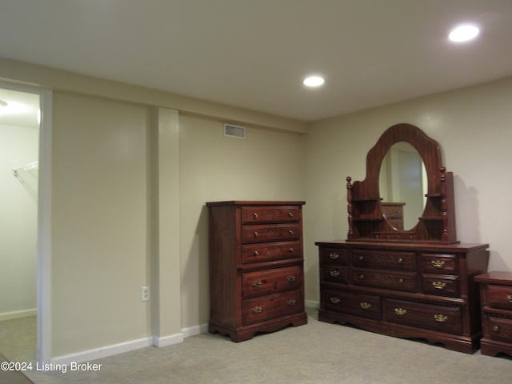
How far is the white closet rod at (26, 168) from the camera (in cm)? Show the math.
Edges: (12, 170), (38, 170)
Real size ≈ 30.4 cm
Size in the image = 38 - 12 = 26 px
Focal length ≈ 380 px
Distance = focal length * real size / size in the image = 380 * 30.4 / 26 = 444.3 cm
